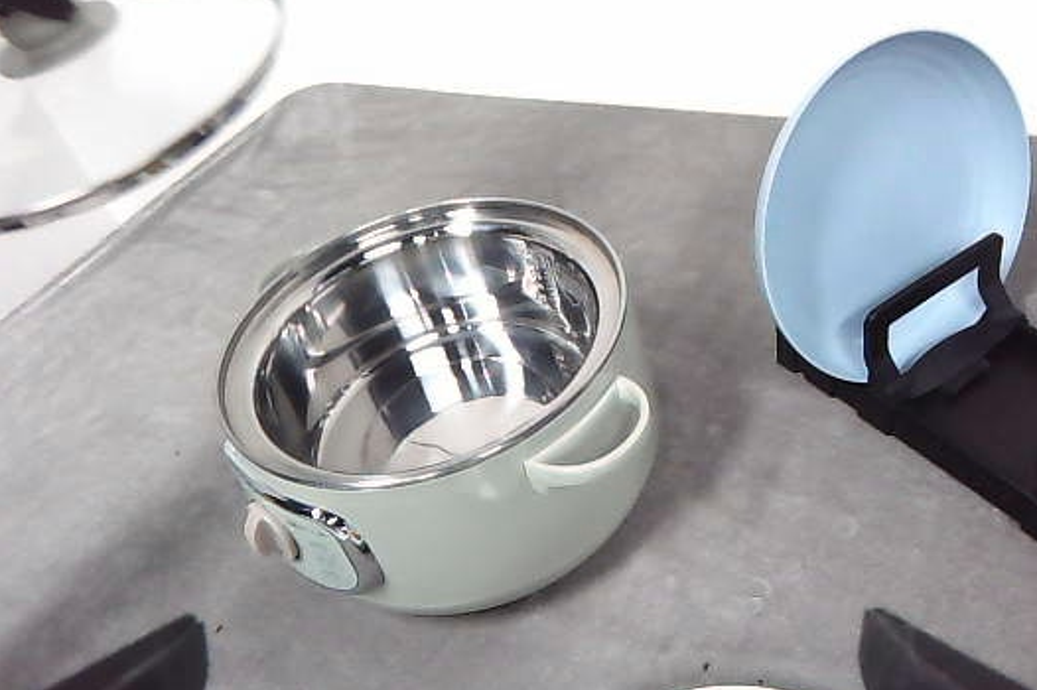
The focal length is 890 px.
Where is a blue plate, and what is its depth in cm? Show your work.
Pixel: (899, 164)
Edges: (763, 291), (1014, 100)
Span in the image = sqrt((1014 - 763)^2 + (291 - 100)^2) = 315 px
Physical span: about 19.2 cm
Distance from the camera = focal length * physical span / span in the image = 890 * 19.2 / 315 = 54.2 cm
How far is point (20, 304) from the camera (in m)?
0.876
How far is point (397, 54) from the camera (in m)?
1.010
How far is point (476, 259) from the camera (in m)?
0.578
